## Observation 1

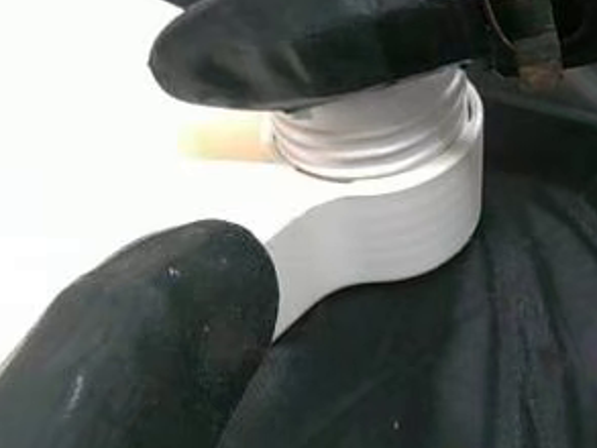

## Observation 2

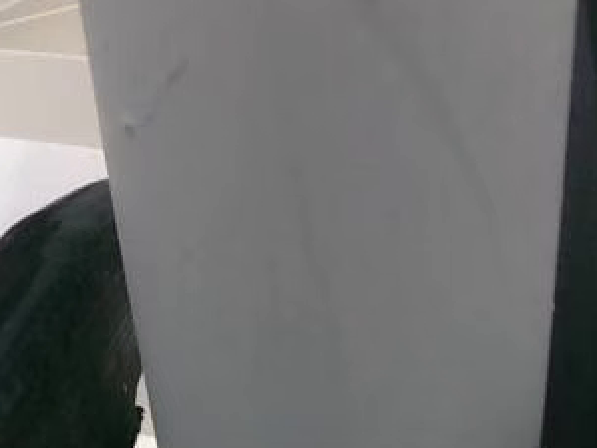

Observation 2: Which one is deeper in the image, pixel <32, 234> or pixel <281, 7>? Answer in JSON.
{"value": "pixel <32, 234>"}

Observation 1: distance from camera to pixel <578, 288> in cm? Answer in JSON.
{"value_cm": 20.2}

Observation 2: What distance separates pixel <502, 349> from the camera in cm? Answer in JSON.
{"value_cm": 6.7}

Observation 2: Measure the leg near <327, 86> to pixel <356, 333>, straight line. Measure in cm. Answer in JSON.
{"value_cm": 1.9}

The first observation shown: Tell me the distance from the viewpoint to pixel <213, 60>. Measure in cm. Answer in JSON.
{"value_cm": 15.6}

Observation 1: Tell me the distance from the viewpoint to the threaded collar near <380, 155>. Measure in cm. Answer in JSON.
{"value_cm": 18.6}

